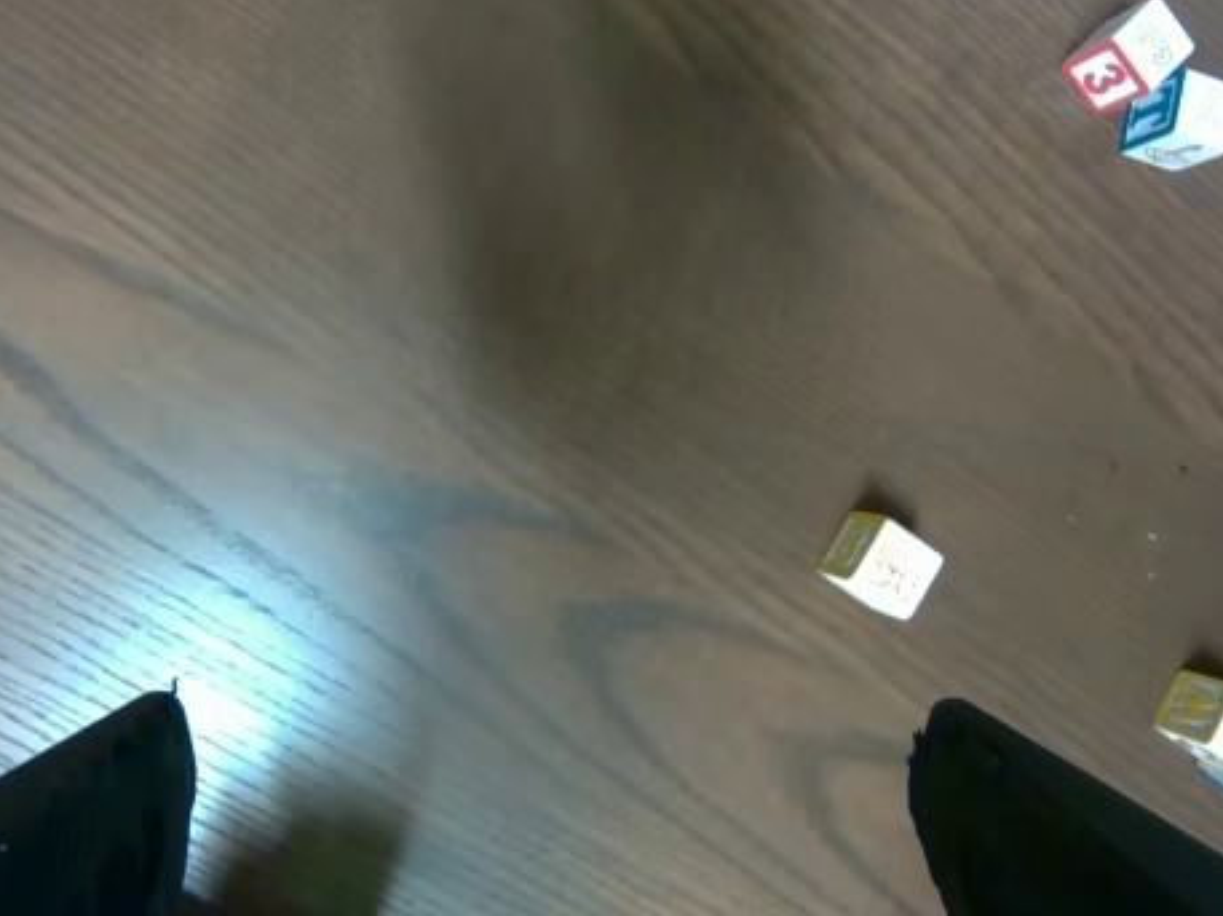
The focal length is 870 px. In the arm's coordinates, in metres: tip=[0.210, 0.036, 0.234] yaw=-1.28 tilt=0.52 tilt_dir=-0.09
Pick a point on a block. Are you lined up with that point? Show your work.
Block: at (879, 566)
Going straight down, the gripper lands at: (421, 536)
Offset right in the picture ≈ 0.175 m
Offset up in the picture ≈ -0.011 m
Picture right, in the arm's axes = (cos(yaw), sin(yaw)) = (cos(-1.28), sin(-1.28)) = (0.287, -0.958)
Picture up, in the arm's axes = (-sin(yaw), cos(yaw)) = (0.958, 0.287)
Move = offset right × picture right + offset up × picture up = 0.175 × (0.287, -0.958) + (-0.011) × (0.958, 0.287) = (0.040, -0.171) m
New position = tip + move = (0.210, 0.036) + (0.040, -0.171) = (0.250, -0.135) m
Distance to move = √(0.040² + (-0.171)²) = 0.176 m
Lined up (within 0.02 m)? 0.176 ≥ 0.02, so no
